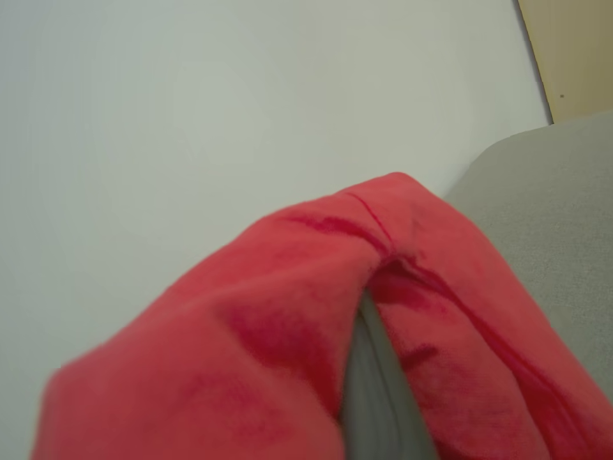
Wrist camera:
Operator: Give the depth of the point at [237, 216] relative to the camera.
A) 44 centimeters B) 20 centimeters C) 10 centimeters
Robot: A)
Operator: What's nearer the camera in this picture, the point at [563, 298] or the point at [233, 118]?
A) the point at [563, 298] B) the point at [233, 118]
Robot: A)
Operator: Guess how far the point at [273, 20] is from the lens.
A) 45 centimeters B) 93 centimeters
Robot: A)
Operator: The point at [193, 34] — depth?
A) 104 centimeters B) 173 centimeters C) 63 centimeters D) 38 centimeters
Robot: D)
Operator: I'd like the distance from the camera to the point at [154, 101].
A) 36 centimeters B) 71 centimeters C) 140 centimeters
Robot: A)
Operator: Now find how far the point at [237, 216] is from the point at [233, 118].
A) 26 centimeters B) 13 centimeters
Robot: B)
